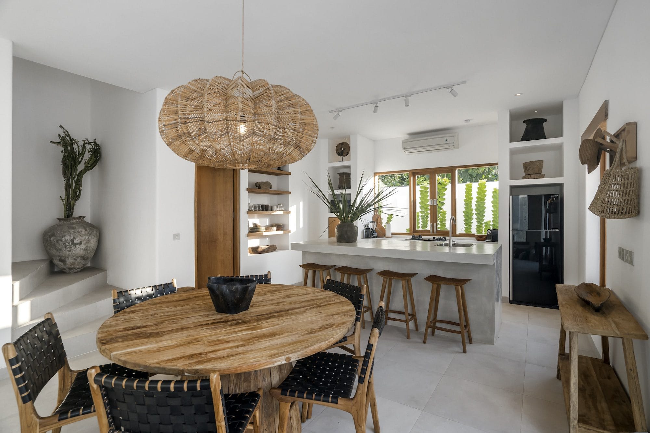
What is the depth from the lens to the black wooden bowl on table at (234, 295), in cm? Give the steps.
Edge pixels: (206, 285), (256, 284)
Actual span parallel to the image plane ≈ 27.0 cm
Span in the image = √((256 − 206)² + (285 − 284)²) = 50 px
Focal length ≈ 330 px
Depth = focal length × actual span / span in the image = 330 × 27.0 / 50 = 178.2 cm
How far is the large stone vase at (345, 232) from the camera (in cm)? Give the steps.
Edge pixels: (335, 232), (357, 232)
Actual span parallel to the image plane ≈ 26.7 cm
Span in the image = 357 − 335 = 22 px
Depth = focal length × actual span / span in the image = 330 × 26.7 / 22 = 400.5 cm
